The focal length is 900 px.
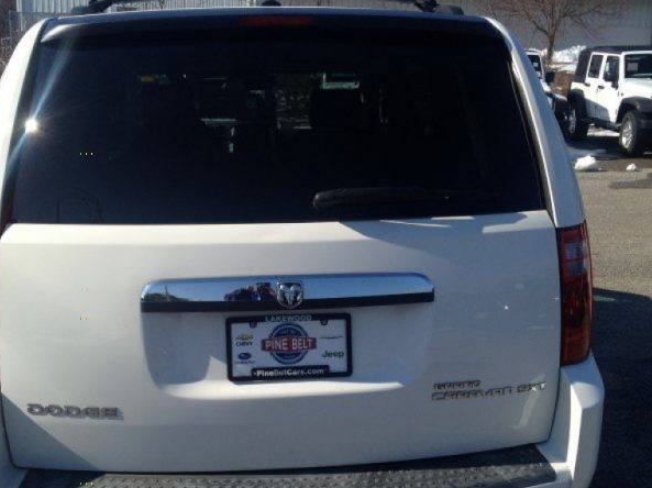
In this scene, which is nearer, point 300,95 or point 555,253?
point 555,253

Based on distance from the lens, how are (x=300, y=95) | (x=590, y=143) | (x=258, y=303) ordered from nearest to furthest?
(x=258, y=303) < (x=300, y=95) < (x=590, y=143)

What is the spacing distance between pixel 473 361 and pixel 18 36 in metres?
21.1

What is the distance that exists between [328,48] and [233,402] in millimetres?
1209

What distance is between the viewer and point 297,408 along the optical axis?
2739 millimetres

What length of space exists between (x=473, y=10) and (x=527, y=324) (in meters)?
32.7

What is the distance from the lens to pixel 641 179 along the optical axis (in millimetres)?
14178

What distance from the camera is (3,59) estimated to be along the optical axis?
1898 cm

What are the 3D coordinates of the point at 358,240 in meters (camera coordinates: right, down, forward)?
(0.10, -0.01, 2.71)

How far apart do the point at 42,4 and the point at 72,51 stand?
1255 inches

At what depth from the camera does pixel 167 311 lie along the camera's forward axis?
2.64m

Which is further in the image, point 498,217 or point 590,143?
point 590,143

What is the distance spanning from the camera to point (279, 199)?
9.14 feet

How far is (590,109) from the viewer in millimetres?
19073

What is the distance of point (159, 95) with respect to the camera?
10.0ft

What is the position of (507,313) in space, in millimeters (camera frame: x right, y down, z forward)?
(562, 217, 2804)

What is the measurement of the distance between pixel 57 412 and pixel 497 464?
1377 millimetres

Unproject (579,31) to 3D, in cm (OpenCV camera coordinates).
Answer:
(1068, -894, 3842)

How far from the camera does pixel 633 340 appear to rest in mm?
6152

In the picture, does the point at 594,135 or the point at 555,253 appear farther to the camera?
the point at 594,135

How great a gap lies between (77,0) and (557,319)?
30.4m

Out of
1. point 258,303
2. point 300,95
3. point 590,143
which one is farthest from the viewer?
point 590,143

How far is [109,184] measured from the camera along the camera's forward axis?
277 cm
